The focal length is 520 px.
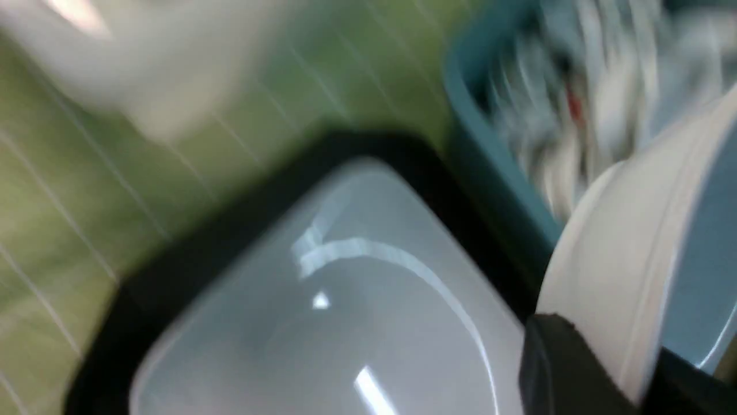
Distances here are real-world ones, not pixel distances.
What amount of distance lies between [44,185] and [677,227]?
0.335 m

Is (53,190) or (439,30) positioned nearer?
(53,190)

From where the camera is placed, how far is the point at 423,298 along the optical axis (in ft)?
1.195

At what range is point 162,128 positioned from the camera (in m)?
0.338

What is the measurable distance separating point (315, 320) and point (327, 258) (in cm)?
4.2

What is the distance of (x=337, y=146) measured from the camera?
368 millimetres

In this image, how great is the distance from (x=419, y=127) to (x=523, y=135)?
0.249 feet

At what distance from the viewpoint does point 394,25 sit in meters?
0.398

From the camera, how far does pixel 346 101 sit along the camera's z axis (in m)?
0.376

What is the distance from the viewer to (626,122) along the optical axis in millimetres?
346

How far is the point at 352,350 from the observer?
1.130ft

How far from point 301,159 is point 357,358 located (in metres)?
0.139

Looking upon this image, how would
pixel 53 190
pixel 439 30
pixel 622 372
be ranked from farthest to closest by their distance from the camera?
pixel 439 30 > pixel 53 190 > pixel 622 372

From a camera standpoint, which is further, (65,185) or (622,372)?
(65,185)

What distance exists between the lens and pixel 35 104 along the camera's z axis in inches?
12.62

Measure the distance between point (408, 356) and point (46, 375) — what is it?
0.215m

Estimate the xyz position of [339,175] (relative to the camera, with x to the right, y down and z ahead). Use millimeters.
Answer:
(-27, -29, 364)

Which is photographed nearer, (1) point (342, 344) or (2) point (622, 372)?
(2) point (622, 372)

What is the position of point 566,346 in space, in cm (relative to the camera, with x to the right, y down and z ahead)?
(3.7, 2.5, 10.2)

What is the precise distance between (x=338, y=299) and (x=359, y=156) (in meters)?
0.101

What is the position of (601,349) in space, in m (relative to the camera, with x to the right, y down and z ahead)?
(0.044, 0.026, 0.104)

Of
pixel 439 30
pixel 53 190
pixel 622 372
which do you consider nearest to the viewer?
pixel 622 372

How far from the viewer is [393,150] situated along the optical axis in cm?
37.8
